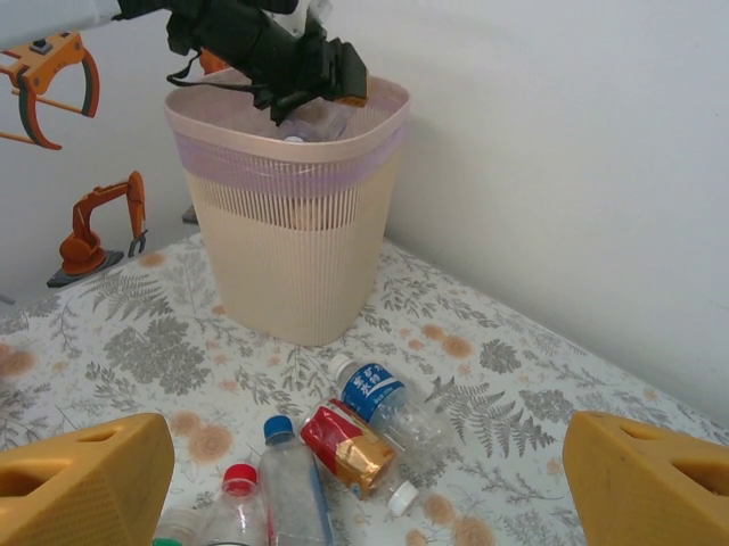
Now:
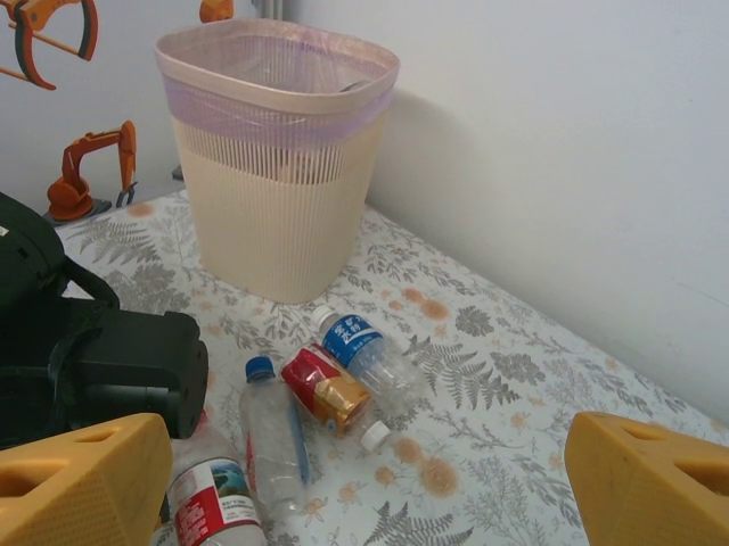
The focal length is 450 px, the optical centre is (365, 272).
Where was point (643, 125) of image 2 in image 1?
[665, 143]
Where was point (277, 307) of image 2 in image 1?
[293, 356]
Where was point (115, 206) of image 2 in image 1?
[127, 256]
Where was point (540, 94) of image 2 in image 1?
[552, 117]
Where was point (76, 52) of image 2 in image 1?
[80, 111]
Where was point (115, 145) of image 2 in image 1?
[124, 196]
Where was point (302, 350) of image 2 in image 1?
[321, 408]
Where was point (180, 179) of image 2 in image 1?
[191, 223]
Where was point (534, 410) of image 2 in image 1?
hidden
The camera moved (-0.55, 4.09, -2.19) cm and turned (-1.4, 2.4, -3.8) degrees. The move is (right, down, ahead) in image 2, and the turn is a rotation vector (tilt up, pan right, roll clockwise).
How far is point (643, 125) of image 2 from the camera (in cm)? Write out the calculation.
Same point in image 1: (665, 143)
Lens distortion: small
With the camera's turn undone = (665, 143) rotated by (1.4, -2.4, 3.8) degrees = (648, 154)
Disparity in y = 154 - 125 = 29 px
Pixels from centre = 154 - 272 = -118 px
Depth = (focal length · move down - pixels from centre · move ahead) / disparity = (450 · 4.09 - (-118) · (-2.19)) / 29 = (1840.5 - 258.42) / 29 = 1582.08 / 29 = 54.6 cm
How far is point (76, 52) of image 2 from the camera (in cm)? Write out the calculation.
Same point in image 1: (80, 111)
Lens distortion: small
With the camera's turn undone = (80, 111) rotated by (1.4, -2.4, 3.8) degrees = (62, 74)
Disparity in y = 74 - 52 = 22 px
Pixels from centre = 74 - 272 = -198 px
Depth = (focal length · move down - pixels from centre · move ahead) / disparity = (450 · 4.09 - (-198) · (-2.19)) / 22 = (1840.5 - 433.62) / 22 = 1406.88 / 22 = 63.9 cm
